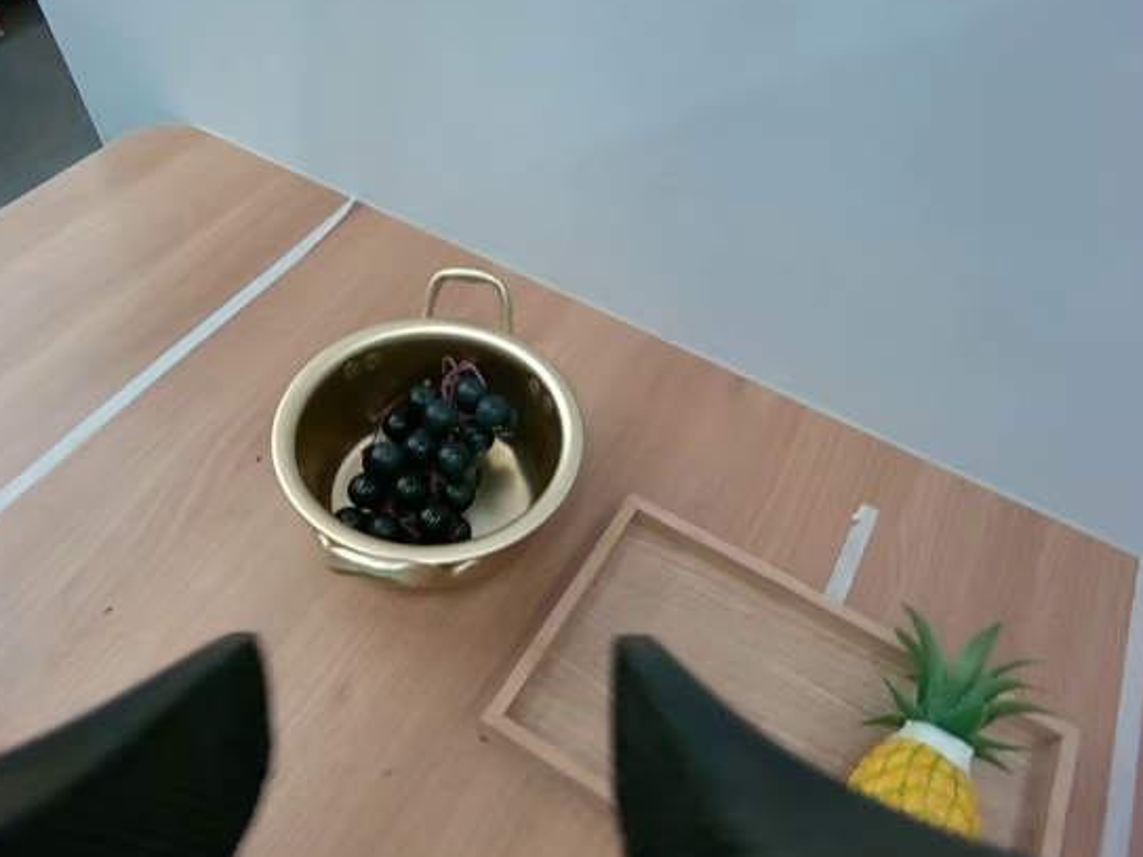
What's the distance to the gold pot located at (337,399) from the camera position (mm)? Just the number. 479
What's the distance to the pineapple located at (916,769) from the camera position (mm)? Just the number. 354
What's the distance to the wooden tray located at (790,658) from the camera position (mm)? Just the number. 443
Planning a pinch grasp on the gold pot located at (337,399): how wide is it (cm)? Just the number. 16.0
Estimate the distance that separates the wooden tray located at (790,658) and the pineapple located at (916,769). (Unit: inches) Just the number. 3.8
